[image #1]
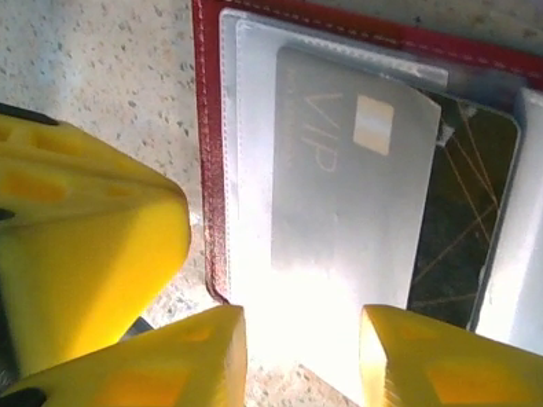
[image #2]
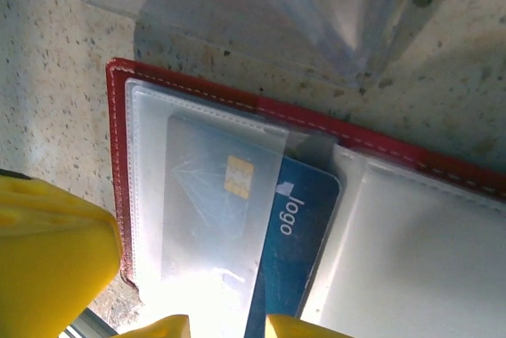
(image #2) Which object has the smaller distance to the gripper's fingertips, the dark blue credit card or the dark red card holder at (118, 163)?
The dark blue credit card
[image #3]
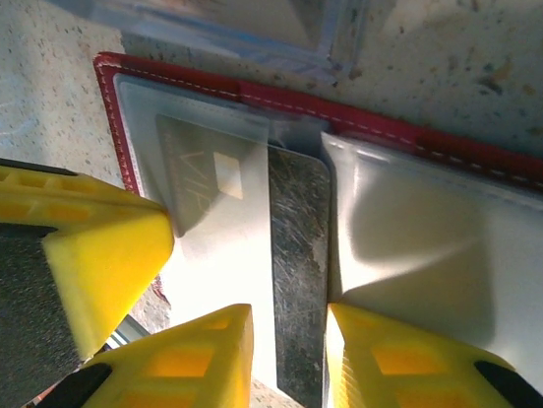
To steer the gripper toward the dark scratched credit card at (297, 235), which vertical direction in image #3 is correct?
Up
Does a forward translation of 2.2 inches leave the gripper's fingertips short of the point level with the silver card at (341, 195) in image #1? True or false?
False
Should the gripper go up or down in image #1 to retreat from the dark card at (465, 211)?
Down
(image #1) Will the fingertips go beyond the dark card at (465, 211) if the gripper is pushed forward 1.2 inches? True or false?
True
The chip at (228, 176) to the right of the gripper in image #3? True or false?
False
